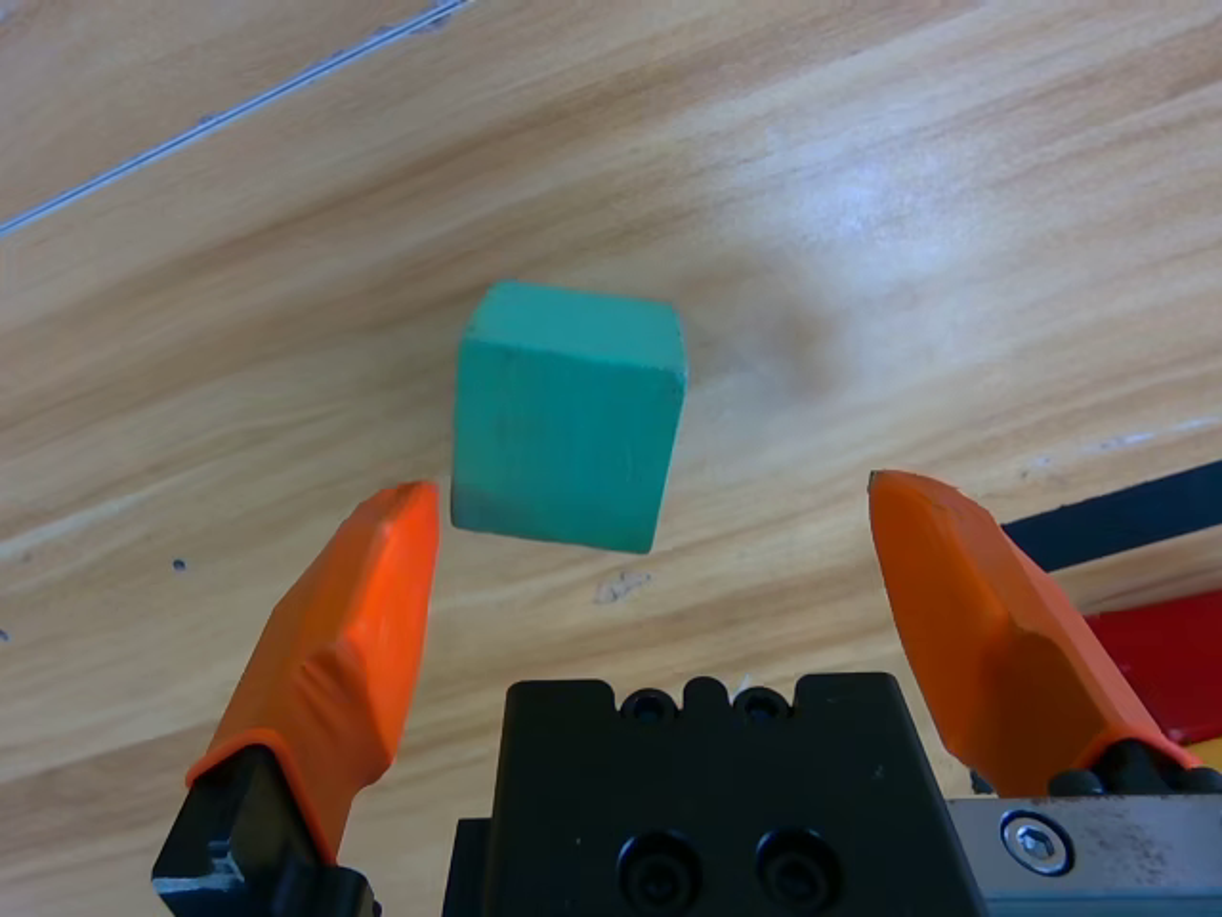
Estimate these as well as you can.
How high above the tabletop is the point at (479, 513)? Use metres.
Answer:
About 0.040 meters
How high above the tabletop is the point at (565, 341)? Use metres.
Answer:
About 0.036 meters
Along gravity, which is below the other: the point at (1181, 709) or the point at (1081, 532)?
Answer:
The point at (1081, 532)
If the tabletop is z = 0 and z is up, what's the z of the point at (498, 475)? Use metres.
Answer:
About 0.041 meters
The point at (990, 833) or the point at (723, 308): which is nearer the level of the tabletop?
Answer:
The point at (723, 308)
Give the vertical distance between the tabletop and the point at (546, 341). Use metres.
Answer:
About 0.037 meters
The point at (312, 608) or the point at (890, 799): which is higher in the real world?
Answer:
The point at (890, 799)
